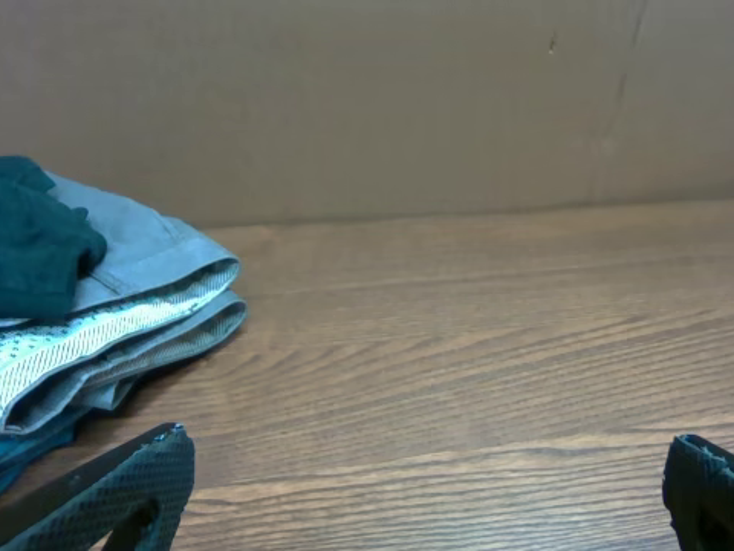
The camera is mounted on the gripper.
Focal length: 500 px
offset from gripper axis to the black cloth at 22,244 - Left 258 mm, down 45 mm
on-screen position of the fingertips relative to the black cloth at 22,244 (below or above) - Below
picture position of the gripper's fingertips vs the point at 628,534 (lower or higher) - Higher
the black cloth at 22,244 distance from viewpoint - 309 mm
